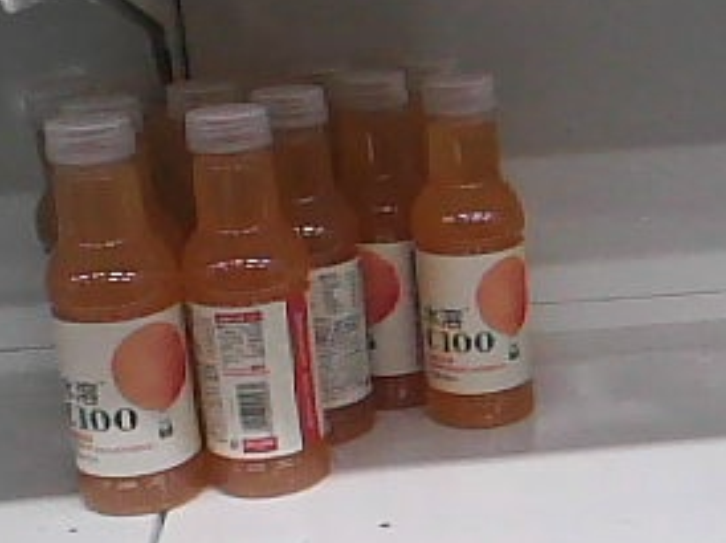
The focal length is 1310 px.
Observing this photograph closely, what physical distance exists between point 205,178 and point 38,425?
0.238 metres

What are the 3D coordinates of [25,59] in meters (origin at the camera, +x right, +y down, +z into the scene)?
(-0.208, -0.131, 0.867)

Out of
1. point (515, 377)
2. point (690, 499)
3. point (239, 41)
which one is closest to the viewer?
point (690, 499)

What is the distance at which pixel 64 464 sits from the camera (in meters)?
0.752

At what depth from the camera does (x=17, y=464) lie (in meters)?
0.758

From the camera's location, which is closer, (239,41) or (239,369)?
(239,369)

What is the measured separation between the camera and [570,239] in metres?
0.900

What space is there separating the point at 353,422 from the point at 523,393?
10.0 centimetres

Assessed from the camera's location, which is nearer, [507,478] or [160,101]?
[507,478]

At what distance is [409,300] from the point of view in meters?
0.775

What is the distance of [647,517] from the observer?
0.628 meters

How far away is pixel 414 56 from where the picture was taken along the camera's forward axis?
869 mm

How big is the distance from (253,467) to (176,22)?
31.4cm

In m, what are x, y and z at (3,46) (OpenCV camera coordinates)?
(-0.220, -0.138, 0.864)

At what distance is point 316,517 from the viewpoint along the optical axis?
661 mm

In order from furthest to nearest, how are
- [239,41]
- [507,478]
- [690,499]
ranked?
[239,41] → [507,478] → [690,499]

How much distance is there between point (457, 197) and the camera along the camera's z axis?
2.395ft

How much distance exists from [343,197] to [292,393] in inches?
4.72

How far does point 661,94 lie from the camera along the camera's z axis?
34.27 inches

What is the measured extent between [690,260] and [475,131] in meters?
0.253

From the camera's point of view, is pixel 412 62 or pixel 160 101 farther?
pixel 412 62

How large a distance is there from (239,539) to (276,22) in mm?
360

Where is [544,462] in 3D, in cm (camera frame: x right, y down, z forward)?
(9.7, 10.4, 70.2)
